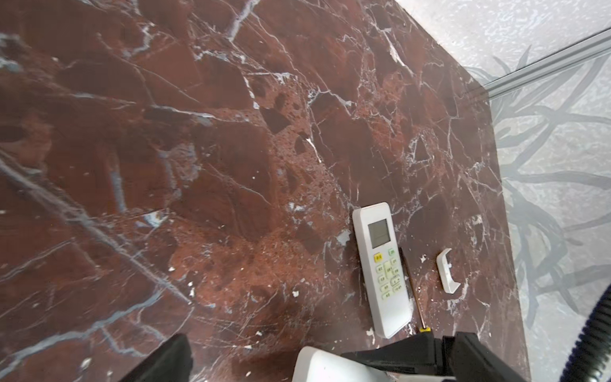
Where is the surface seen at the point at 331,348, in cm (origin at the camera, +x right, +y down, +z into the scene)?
(2.5, 13.8, 24.5)

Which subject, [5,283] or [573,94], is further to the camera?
[573,94]

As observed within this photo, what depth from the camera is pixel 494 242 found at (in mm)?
541

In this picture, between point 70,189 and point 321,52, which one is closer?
point 70,189

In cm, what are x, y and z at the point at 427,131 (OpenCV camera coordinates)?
(20.5, -9.3, 43.6)

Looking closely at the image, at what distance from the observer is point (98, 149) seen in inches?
6.72

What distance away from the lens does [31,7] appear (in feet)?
0.542

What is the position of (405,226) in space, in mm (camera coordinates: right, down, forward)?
(137, 45, 353)

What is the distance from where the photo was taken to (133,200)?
176 mm

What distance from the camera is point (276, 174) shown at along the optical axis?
244 mm

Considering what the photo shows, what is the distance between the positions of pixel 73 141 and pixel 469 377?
22.0 cm

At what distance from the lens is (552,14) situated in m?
0.510

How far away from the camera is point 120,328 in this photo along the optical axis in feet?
0.527

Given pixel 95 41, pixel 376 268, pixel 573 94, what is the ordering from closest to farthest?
1. pixel 95 41
2. pixel 376 268
3. pixel 573 94

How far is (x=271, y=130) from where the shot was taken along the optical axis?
0.817 ft

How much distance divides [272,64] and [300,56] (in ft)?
0.132

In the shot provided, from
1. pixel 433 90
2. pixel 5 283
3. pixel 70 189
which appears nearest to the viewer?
pixel 5 283

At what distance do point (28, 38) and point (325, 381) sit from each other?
25.5 centimetres

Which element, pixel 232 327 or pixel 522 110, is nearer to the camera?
pixel 232 327

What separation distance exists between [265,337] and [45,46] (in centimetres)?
22.4

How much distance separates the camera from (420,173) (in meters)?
0.400

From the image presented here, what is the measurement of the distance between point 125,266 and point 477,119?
693 mm

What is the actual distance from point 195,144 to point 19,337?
133 millimetres
